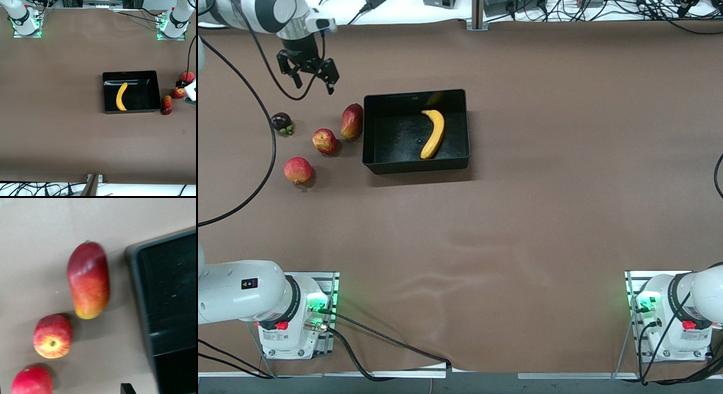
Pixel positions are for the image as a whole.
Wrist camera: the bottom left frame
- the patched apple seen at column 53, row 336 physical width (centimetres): 6.2
